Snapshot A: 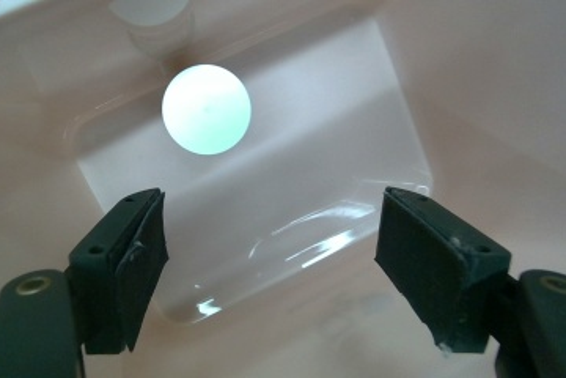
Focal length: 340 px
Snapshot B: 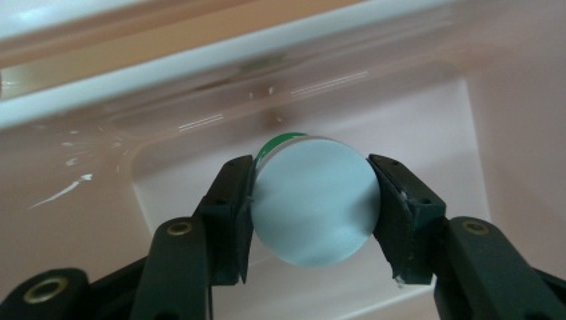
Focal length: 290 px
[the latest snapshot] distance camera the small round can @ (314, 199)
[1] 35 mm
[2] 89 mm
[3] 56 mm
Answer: 2
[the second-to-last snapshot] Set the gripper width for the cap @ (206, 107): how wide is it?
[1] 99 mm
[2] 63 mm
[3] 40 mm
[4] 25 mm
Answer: 3
